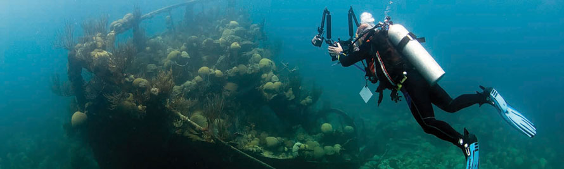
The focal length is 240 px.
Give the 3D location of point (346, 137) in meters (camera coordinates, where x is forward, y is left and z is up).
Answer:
(9.42, -2.50, -2.07)

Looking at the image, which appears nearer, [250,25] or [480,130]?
[480,130]

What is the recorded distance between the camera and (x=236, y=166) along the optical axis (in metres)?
5.52

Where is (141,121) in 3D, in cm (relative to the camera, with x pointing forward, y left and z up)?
(541, 315, -83)

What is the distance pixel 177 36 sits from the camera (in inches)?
649

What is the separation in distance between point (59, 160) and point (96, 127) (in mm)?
11094

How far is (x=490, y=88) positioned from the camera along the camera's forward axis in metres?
3.54

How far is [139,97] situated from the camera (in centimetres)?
542

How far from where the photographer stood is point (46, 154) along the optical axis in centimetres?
1459

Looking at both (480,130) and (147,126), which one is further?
(480,130)

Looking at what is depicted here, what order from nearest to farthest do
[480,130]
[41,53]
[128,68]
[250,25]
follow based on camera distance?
[128,68], [480,130], [250,25], [41,53]

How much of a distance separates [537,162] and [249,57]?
15.1 m

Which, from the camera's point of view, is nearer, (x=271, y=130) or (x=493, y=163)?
(x=271, y=130)

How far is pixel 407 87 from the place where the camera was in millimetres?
3348

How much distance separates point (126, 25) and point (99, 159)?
914 centimetres

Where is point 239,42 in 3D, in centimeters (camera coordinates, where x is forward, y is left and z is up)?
(1163, 205, 200)

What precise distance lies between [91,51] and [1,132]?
21750mm

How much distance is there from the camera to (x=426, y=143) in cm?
1183

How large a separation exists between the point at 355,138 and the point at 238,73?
200 inches

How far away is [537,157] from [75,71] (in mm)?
22341

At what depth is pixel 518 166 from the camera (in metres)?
11.5

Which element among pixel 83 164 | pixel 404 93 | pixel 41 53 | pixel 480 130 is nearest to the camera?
pixel 404 93

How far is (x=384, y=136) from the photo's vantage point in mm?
13047
